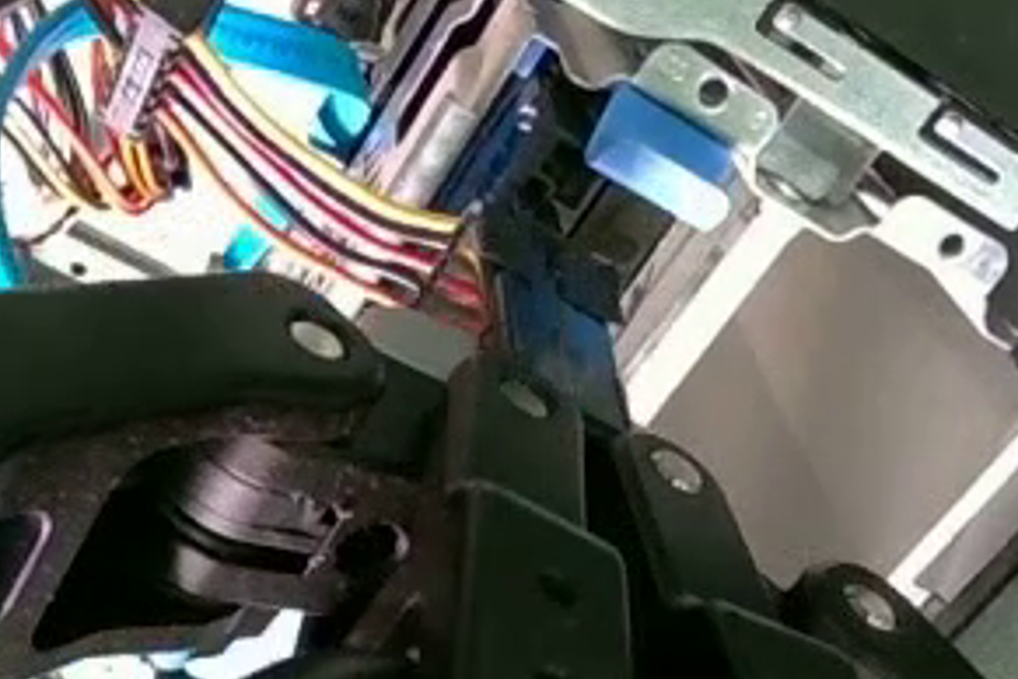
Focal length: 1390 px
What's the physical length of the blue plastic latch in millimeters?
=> 17 mm.
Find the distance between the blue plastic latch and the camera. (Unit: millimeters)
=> 155 mm.
